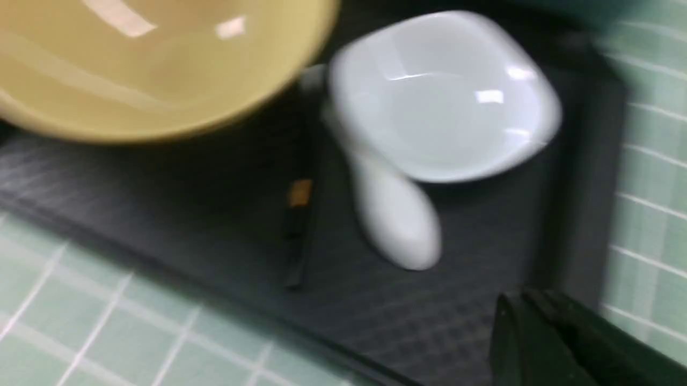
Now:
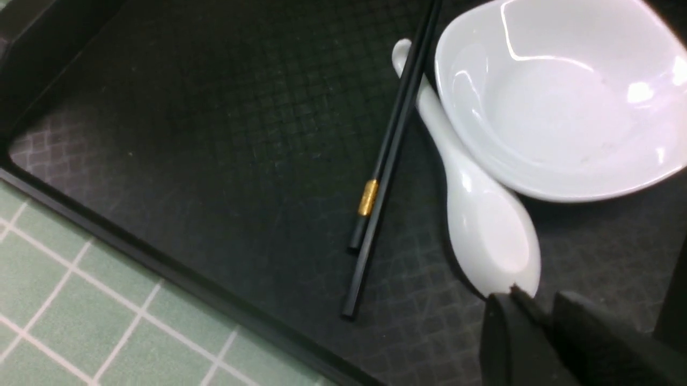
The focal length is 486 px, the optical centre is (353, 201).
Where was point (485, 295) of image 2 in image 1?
[397, 263]
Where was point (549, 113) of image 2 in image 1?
[445, 115]
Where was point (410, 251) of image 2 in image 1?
[339, 231]
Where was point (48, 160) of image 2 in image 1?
[24, 175]
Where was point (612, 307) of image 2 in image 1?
[495, 263]
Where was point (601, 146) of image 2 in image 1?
[485, 139]
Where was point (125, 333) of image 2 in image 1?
[104, 316]
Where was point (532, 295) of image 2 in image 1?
[434, 258]
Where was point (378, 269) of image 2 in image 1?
[314, 247]
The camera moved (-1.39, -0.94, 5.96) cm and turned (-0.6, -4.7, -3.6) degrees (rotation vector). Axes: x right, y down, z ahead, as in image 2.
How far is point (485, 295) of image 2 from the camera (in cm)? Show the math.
Same point in image 1: (397, 263)
Lens distortion: small
Without the rotation = (397, 263) rotated by (0.6, 4.7, 3.6) degrees = (434, 262)
Parallax in x = 434 − 485 = -51 px
Pixels from centre = 434 − 353 = 81 px
Depth = (focal length × move right − pixels from centre × move ahead) ÷ parallax = (486 × (-1.39) − 81 × 5.96) ÷ (-51) = (-675.54 − 482.76) ÷ (-51) = -1158.3 ÷ (-51) = 22.7 cm
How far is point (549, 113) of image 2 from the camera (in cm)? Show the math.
Same point in image 1: (445, 115)
Lens distortion: small
Without the rotation = (445, 115) rotated by (0.6, 4.7, 3.6) degrees = (493, 115)
Parallax in x = 493 − 549 = -56 px
Pixels from centre = 493 − 353 = 140 px
Depth = (focal length × move right − pixels from centre × move ahead) ÷ parallax = (486 × (-1.39) − 140 × 5.96) ÷ (-56) = (-675.54 − 834.4) ÷ (-56) = -1509.94 ÷ (-56) = 27.0 cm
